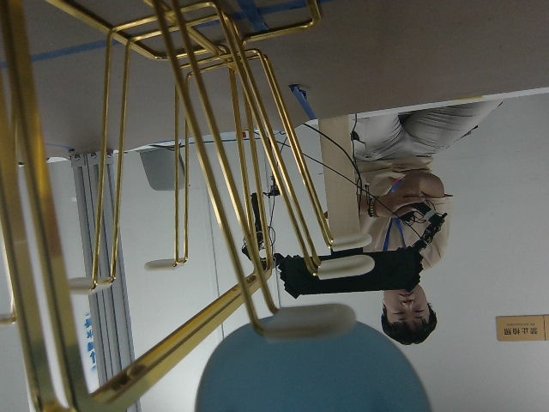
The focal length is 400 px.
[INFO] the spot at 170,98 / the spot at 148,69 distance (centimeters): 9.3
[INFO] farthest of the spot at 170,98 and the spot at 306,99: spot at 306,99
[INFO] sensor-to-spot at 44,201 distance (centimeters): 11.0
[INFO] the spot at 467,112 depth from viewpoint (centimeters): 142.5
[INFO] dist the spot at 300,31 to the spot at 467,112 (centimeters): 133.6
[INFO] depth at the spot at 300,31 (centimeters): 28.9
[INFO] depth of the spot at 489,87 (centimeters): 53.9
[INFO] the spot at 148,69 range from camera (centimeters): 33.5
